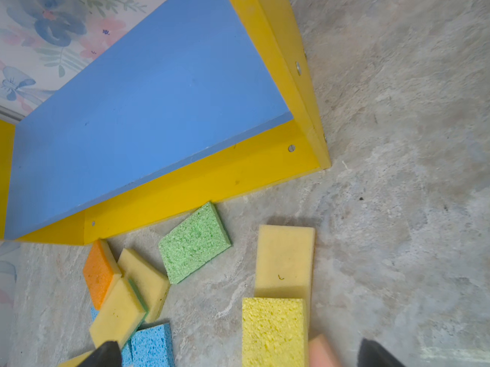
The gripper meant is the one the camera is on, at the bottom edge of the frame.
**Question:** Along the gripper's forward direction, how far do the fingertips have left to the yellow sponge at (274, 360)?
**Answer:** 0.114 m.

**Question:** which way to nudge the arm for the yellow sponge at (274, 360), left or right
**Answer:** Right.

